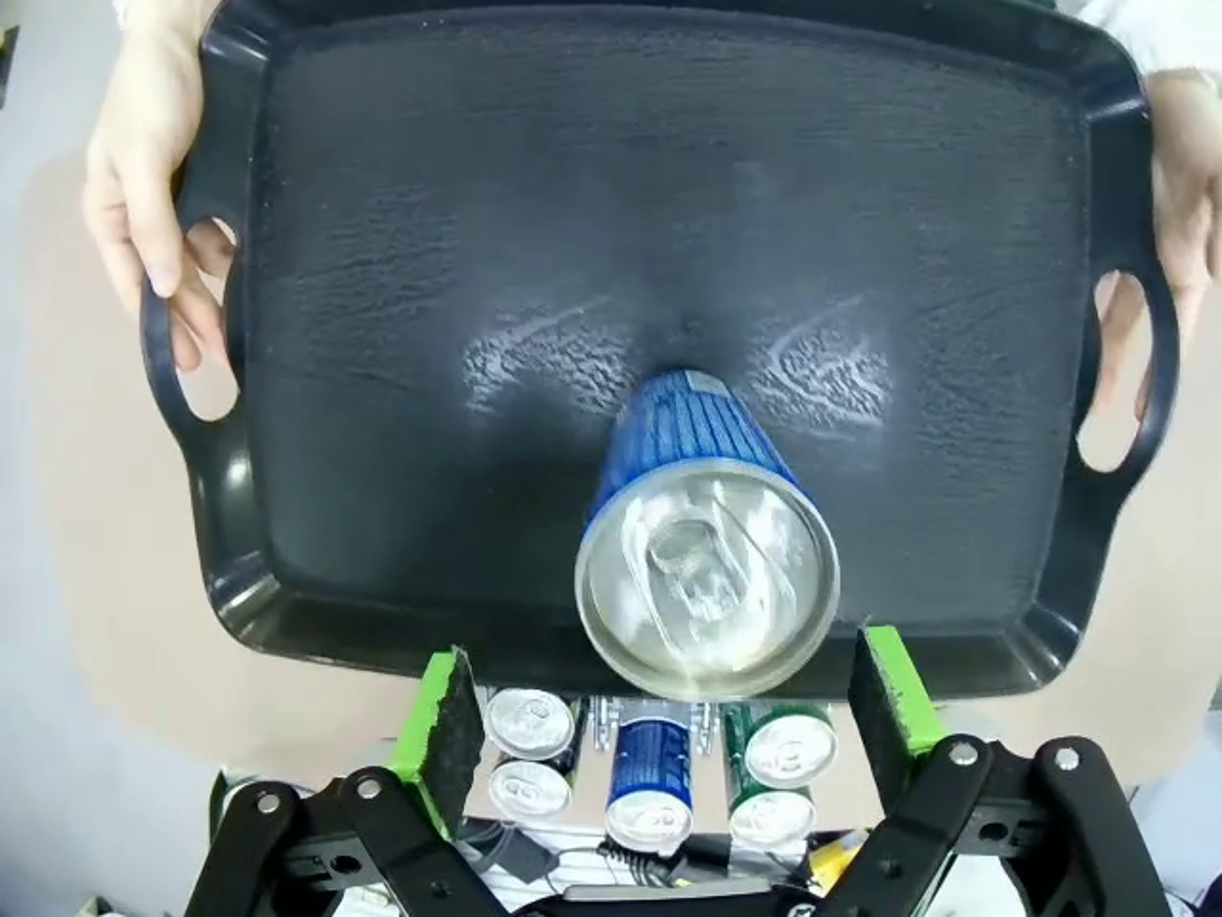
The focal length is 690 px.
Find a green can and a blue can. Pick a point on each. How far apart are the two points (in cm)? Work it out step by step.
Green can: pixel (770, 820), depth ≈ 37.1 cm
Blue can: pixel (652, 772), depth ≈ 38.4 cm
Offset across the image ≈ 7.6 cm
Depth offset = 38.4 − 37.1 = 1.3 cm
Distance = √(offset across the image² + depth offset²) = √(7.6² + 1.3²) = 7.7 cm
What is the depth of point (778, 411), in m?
0.324
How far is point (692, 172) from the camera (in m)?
0.291
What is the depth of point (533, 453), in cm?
33.9
